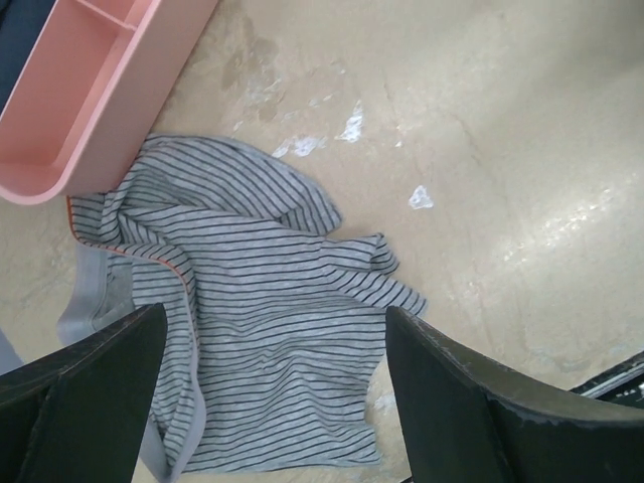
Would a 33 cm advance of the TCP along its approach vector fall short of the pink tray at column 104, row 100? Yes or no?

No

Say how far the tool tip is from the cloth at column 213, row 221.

Something like 0.167 m.

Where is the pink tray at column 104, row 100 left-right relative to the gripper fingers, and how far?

My estimate is 0.097 m left.

